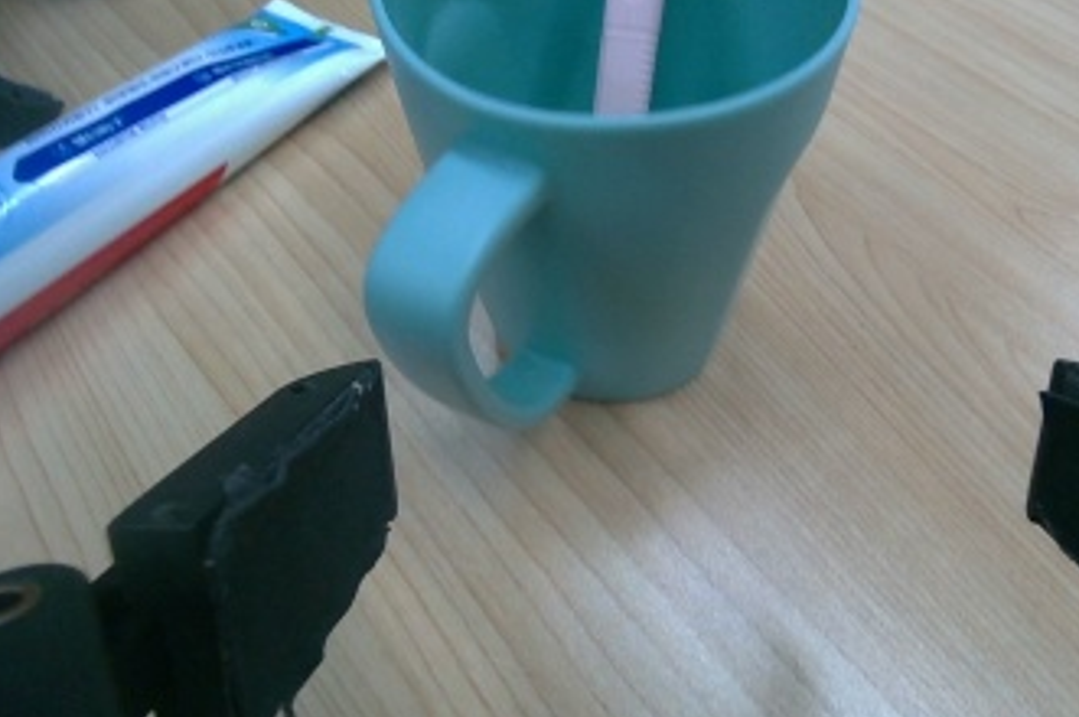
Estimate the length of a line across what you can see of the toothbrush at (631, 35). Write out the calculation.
Actual size ~ 1.1 cm
Endpoints: (604, 32), (656, 39)
Size in pixels = sqrt((656 - 604)**2 + (39 - 32)**2) = 52 px
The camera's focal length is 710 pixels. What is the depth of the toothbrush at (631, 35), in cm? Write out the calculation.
Distance from the camera = focal length * actual size / size in pixels = 710 * 1.1 / 52 = 15.0 cm
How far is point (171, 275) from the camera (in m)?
0.209
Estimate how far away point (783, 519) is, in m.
0.175
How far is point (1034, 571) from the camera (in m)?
0.170
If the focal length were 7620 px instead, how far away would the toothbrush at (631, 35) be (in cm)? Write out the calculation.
Distance from the camera = focal length * actual size / size in pixels = 7620 * 1.1 / 52 = 161.2 cm
